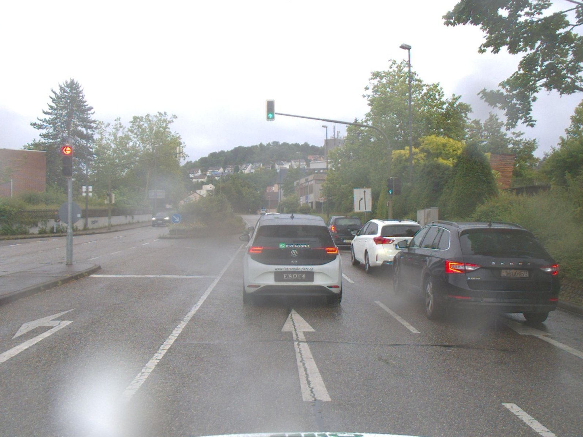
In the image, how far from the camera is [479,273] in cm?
817

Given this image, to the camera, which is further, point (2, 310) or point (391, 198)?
point (391, 198)

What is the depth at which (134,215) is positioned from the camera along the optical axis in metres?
67.4

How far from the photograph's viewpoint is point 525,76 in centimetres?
1541

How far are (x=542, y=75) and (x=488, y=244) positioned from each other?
8.88 metres

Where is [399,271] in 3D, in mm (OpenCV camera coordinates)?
(2221, 1039, 12088)

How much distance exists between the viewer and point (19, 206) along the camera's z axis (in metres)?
44.5

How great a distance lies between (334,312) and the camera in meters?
9.72

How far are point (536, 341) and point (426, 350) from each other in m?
1.42

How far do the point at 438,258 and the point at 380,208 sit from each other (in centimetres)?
2766

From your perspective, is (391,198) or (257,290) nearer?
(257,290)

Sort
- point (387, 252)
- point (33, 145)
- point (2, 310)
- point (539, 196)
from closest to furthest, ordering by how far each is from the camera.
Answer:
point (2, 310), point (387, 252), point (539, 196), point (33, 145)

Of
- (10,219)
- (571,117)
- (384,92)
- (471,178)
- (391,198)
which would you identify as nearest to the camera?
(471,178)

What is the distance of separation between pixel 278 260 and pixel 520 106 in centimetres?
927

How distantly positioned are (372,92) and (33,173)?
155 feet

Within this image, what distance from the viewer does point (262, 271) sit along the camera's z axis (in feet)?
31.9

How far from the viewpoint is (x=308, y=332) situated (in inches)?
311

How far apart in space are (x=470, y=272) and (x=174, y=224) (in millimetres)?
29861

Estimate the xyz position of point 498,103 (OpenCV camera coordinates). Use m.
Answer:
(5.57, -2.96, 15.87)

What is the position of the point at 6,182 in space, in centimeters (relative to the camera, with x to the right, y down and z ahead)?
(-3690, -444, 7568)

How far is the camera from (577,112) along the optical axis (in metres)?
47.7

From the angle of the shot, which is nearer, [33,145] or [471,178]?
[471,178]

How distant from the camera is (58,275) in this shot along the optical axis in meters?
13.4
